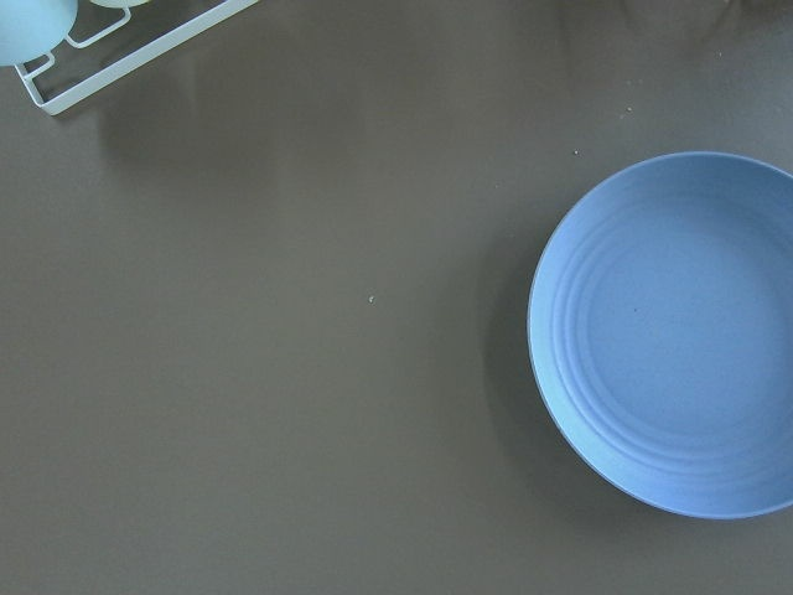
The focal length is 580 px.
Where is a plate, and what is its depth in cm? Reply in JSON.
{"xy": [662, 298], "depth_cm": 37.8}
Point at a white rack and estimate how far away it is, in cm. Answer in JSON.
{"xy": [207, 19], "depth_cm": 40.4}
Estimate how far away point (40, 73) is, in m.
0.401
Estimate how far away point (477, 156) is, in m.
0.395
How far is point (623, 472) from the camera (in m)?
0.352
